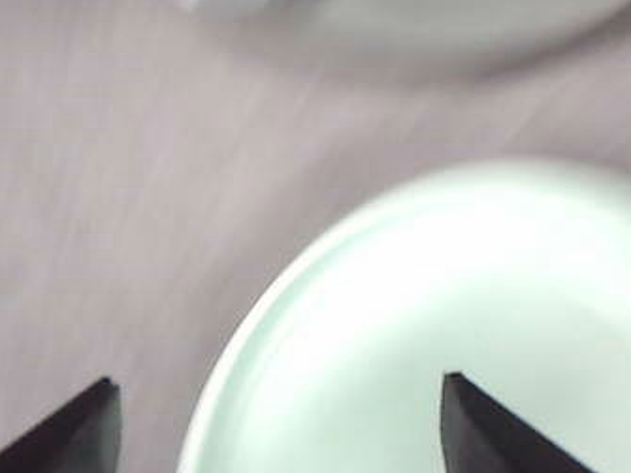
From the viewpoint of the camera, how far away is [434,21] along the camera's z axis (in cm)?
22.6

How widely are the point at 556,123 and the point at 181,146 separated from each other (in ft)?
0.429

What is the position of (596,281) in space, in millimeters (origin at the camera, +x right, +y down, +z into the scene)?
(91, 15, 282)

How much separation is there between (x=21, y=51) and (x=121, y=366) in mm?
103

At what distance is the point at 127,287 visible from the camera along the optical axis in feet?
0.853

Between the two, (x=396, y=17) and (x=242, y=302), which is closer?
(x=396, y=17)

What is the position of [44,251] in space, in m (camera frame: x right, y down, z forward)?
(-0.082, 0.005, 0.256)

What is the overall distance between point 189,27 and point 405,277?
107mm

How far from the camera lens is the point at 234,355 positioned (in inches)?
10.02

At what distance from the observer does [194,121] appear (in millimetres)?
271

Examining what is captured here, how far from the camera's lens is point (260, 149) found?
0.901 feet

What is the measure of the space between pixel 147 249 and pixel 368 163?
78 mm

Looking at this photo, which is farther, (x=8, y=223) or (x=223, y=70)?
(x=223, y=70)

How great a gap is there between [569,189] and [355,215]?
6.9cm

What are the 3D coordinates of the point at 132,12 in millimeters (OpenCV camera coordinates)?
(-59, -73, 271)

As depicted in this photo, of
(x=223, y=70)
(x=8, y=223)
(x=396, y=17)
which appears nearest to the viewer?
(x=396, y=17)

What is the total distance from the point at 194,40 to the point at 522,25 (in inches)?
4.06

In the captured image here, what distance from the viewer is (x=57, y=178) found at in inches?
10.23

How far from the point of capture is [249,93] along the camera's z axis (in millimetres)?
276

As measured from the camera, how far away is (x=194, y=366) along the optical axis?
0.856 feet

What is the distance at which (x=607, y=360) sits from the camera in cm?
28.6

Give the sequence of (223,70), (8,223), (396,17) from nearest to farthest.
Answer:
(396,17) → (8,223) → (223,70)

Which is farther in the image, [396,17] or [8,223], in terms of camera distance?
[8,223]
